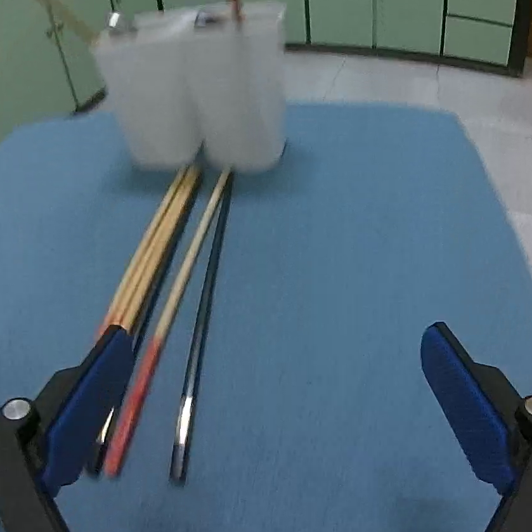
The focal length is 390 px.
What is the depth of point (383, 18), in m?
1.780
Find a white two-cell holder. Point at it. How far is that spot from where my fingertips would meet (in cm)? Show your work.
Where the fingertips would meet: pixel (280, 325), depth ≈ 12.9 cm
White two-cell holder: pixel (236, 60), depth ≈ 25.0 cm
Ahead = object depth - fingertip depth = 25.0 - 12.9 = 12.1 cm
Right of the fingertips ≈ -2.9 cm
Down from the fingertips ≈ -14.4 cm
Distance = sqrt(ahead^2 + right^2 + down^2) = sqrt(12.1^2 + (-2.9)^2 + (-14.4)^2) = 19.0 cm
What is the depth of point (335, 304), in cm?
21.2
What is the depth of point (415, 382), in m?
0.172
